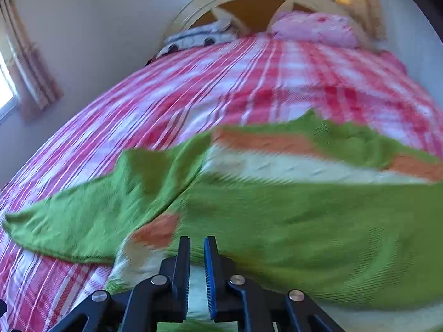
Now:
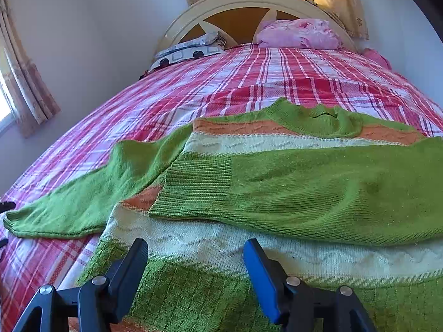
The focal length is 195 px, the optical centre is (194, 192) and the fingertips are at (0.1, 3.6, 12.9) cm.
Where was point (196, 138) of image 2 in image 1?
[217, 154]
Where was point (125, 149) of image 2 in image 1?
[134, 159]
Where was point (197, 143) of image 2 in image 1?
[218, 161]
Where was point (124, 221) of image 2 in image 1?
[135, 261]
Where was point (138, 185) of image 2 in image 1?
[150, 210]
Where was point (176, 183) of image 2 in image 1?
[197, 216]
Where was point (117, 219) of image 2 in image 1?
[128, 258]
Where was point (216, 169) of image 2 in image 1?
[243, 201]
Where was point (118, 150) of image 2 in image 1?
[126, 159]
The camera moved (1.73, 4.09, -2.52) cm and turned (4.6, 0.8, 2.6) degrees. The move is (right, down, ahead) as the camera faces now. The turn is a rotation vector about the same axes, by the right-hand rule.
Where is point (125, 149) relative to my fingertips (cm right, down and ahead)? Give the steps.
In image 1: (134, 159)
Lens distortion: small
Without the rotation = (134, 159) rotated by (-4.6, -0.8, -2.6) degrees = (131, 178)
Parallax in y = 178 - 149 = 29 px
Pixels from centre = 178 - 192 = -14 px
Depth = (focal length * move down - pixels from centre * move ahead) / parallax = (195 * 4.09 - (-14) * (-2.52)) / 29 = (797.55 - 35.28) / 29 = 762.27 / 29 = 26.3 cm
Right of the camera: about -10.0 cm
Down from the camera: about -6.3 cm
Offset = (right, down, depth) - fingertips = (-10.0, -6.3, 26.3) - (0.1, 3.6, 12.9) = (-10.1, -9.9, 13.4) cm
Between the fingers? no
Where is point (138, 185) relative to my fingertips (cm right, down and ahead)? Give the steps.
In image 1: (150, 210)
Lens distortion: small
Without the rotation = (150, 210) rotated by (-4.6, -0.8, -2.6) degrees = (148, 228)
Parallax in y = 228 - 185 = 43 px
Pixels from centre = 228 - 192 = 36 px
Depth = (focal length * move down - pixels from centre * move ahead) / parallax = (195 * 4.09 - 36 * (-2.52)) / 43 = (797.55 - (-90.72)) / 43 = 888.27 / 43 = 20.7 cm
Right of the camera: about -6.2 cm
Down from the camera: about -0.8 cm
Offset = (right, down, depth) - fingertips = (-6.2, -0.8, 20.7) - (0.1, 3.6, 12.9) = (-6.3, -4.4, 7.8) cm
Between the fingers? no
